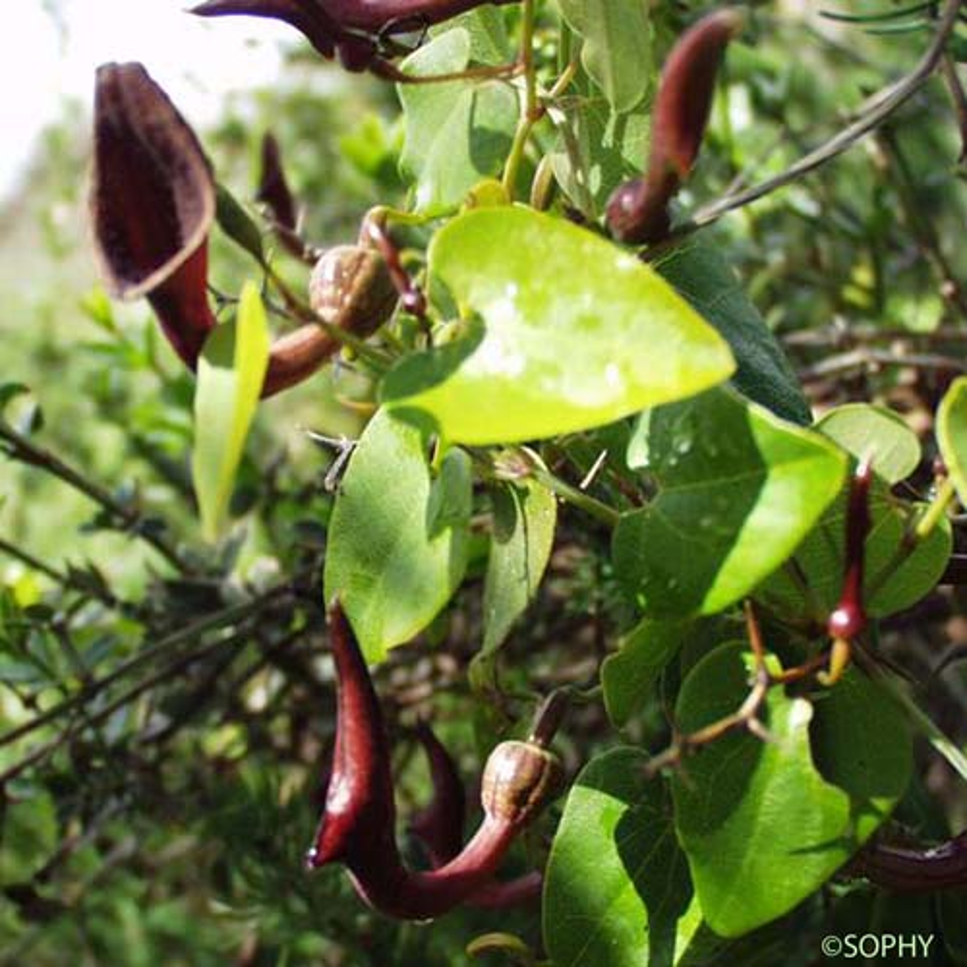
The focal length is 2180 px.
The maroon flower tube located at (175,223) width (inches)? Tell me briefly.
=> I'd say 0.6 inches.
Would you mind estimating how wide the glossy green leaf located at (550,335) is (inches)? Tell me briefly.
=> Roughly 0.9 inches.
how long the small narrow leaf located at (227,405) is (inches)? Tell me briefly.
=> Maybe 1.0 inches.
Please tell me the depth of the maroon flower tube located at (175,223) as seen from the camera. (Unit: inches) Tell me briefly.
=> Roughly 9.2 inches from the viewpoint.
